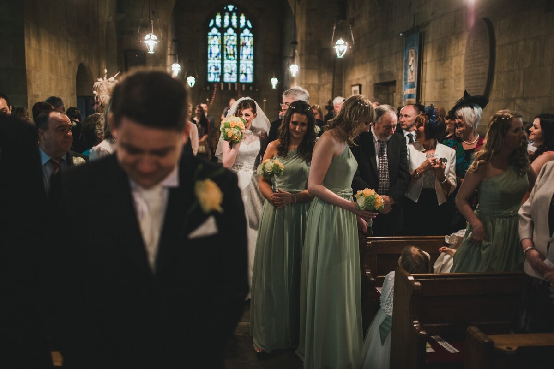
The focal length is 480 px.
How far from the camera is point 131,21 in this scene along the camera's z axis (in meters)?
17.1

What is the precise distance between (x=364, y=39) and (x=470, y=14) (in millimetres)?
7013

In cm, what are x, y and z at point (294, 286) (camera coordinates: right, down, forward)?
(14, 79, 367)

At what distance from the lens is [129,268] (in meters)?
1.24

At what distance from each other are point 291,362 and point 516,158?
212 centimetres

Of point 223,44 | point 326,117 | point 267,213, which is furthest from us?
point 223,44

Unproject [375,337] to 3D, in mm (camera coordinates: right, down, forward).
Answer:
(657, 1025, 3191)

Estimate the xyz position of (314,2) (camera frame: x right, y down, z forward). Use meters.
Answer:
(1.41, -6.83, 17.86)

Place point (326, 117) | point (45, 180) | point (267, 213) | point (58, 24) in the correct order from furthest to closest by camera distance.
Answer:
point (326, 117) → point (58, 24) → point (267, 213) → point (45, 180)

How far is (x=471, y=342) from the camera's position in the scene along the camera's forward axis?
209cm

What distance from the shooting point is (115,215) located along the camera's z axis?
124 centimetres

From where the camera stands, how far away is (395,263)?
3760 millimetres

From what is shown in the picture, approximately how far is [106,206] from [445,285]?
2.14 m

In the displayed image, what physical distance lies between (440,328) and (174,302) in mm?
2060

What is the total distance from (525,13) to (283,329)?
224 inches

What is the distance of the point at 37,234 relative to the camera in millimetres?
1426

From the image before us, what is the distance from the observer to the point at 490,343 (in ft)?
6.53

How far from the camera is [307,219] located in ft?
11.1

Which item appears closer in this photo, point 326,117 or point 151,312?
point 151,312

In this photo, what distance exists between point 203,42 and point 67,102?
1456 cm

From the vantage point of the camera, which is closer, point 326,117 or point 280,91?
point 326,117

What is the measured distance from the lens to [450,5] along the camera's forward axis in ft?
29.9

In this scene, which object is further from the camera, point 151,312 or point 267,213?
point 267,213
